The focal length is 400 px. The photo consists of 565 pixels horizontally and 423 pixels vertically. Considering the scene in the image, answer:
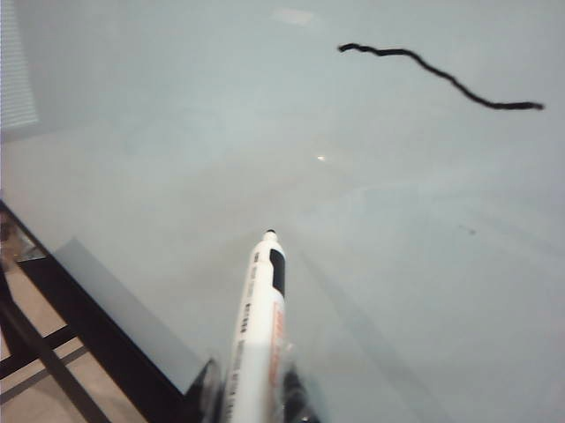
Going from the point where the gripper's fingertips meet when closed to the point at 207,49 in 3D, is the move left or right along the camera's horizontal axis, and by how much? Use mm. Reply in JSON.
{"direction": "left", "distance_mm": 30}

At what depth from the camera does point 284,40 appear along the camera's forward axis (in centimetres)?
16.3

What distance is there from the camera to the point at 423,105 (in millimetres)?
136

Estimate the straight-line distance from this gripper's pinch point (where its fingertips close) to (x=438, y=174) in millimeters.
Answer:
91

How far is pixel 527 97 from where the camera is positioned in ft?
0.381

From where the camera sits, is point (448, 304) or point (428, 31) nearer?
point (428, 31)

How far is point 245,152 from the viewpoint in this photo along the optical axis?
201 millimetres

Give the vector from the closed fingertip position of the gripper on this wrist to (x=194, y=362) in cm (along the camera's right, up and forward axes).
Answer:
(-6.8, -8.9, 23.6)

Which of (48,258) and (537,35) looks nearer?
(537,35)

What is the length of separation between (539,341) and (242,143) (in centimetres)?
14.9

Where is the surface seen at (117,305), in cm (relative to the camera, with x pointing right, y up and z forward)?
(-17.1, -9.6, 40.7)

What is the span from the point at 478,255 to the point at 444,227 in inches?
0.58

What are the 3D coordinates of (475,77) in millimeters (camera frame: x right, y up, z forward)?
(57, 40, 123)

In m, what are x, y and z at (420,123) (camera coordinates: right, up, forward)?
(0.046, 0.030, 0.139)

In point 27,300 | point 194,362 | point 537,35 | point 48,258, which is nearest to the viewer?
point 537,35

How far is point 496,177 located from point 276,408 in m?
0.099

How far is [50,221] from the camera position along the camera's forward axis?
0.457 m

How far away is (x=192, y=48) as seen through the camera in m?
0.202

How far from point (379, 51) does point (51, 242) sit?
0.475 metres

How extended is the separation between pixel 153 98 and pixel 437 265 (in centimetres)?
18.4

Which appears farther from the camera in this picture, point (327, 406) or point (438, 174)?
point (327, 406)

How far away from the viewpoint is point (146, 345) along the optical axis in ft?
1.295

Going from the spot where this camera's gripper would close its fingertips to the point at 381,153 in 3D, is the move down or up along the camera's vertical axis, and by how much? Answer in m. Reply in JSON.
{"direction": "up", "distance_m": 0.059}

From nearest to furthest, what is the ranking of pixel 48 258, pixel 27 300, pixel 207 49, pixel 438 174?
pixel 438 174 < pixel 207 49 < pixel 48 258 < pixel 27 300

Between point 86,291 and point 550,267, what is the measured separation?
463 millimetres

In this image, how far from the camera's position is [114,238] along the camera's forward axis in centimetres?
35.3

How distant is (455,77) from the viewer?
4.99 inches
